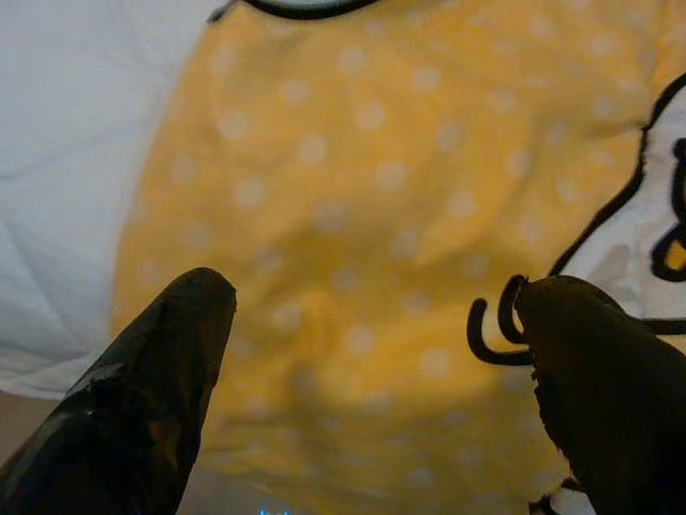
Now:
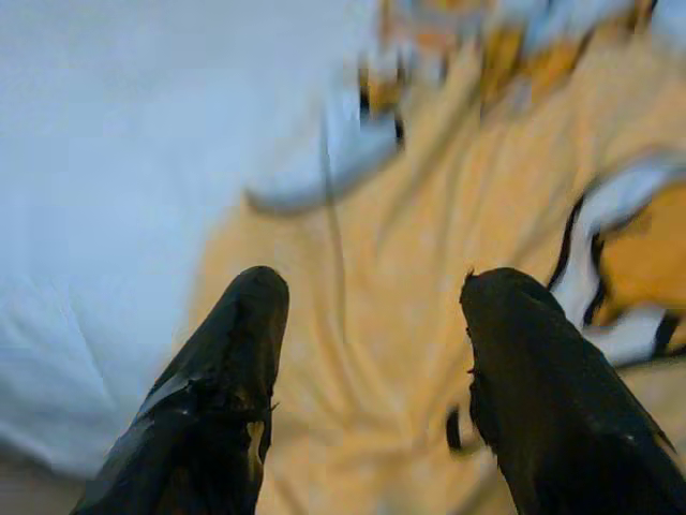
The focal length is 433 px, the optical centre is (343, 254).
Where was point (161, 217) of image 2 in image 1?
[122, 118]
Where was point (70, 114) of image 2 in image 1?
out of view
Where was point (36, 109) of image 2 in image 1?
out of view
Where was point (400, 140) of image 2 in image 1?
hidden
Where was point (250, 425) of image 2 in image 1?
on the gripper
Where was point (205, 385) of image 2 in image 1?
on the gripper
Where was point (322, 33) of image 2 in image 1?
out of view
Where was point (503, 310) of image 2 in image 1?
on the gripper
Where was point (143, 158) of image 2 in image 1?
[86, 27]
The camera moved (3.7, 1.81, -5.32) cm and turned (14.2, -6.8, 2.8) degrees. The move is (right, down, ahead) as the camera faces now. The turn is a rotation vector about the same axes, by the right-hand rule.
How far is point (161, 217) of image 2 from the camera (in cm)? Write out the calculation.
Match in image 1: (122, 118)
Lens distortion: small
Without the rotation = (122, 118) rotated by (-14.2, 6.8, -2.8) degrees = (188, 242)
Disparity in x = 188 - 161 = 27 px
Pixels from centre = 188 - 343 = -155 px
Depth = (focal length * move right - pixels from centre * move ahead) / disparity = (433 * 3.7 - (-155) * (-5.32)) / 27 = (1602.1 - 824.6) / 27 = 777.5 / 27 = 28.8 cm
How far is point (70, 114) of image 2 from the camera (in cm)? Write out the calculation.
Match in image 1: out of view, so can't triangulate
Depth by eye ≈ 37.0 cm
